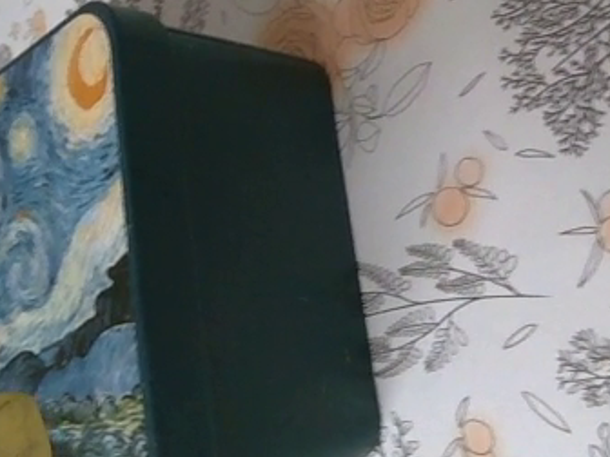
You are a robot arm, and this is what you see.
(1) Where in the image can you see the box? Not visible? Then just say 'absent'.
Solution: (166,298)
